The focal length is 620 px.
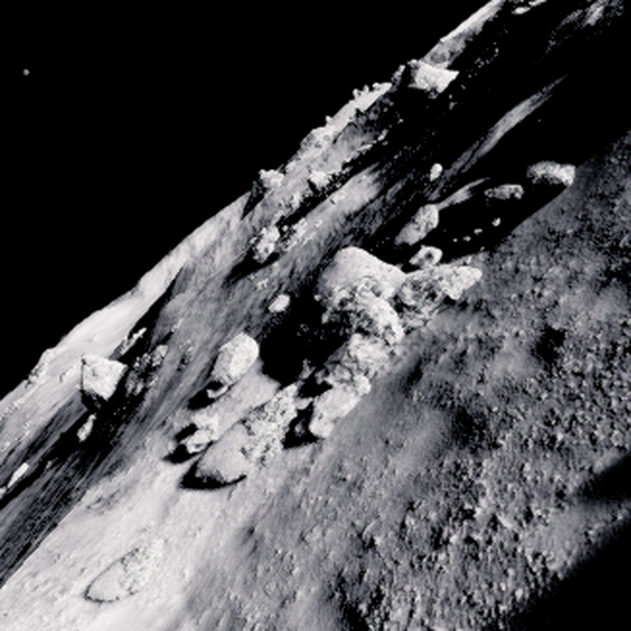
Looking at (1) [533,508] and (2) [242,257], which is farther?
(2) [242,257]

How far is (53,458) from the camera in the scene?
141 feet

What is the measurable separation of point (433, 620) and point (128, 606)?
4558mm

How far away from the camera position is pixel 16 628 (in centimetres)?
768

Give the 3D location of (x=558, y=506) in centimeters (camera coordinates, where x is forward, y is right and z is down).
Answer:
(491, 169, 137)

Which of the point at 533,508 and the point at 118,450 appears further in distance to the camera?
the point at 118,450

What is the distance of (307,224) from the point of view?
33.7 m

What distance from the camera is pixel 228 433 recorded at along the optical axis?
9661 mm

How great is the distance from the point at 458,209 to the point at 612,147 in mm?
3692

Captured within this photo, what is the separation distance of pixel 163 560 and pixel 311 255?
893 inches

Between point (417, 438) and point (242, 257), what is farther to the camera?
point (242, 257)

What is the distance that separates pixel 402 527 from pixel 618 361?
233cm

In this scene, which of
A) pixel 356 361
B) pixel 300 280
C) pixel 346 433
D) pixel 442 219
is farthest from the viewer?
pixel 300 280

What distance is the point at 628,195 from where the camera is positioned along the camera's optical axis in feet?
26.0

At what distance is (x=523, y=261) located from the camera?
868cm

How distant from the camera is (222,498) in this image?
885cm

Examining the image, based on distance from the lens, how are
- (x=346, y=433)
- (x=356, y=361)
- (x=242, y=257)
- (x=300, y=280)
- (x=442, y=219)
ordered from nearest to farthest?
1. (x=346, y=433)
2. (x=356, y=361)
3. (x=442, y=219)
4. (x=300, y=280)
5. (x=242, y=257)

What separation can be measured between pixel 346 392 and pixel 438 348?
1386mm

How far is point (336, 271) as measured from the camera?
11081 mm

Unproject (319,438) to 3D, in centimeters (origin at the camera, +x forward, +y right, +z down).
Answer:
(854, -2, 166)

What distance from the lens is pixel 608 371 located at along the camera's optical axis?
5753 mm

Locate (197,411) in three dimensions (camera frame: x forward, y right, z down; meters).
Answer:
(11.11, -2.20, 1.76)

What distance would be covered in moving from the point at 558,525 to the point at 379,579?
1590 millimetres
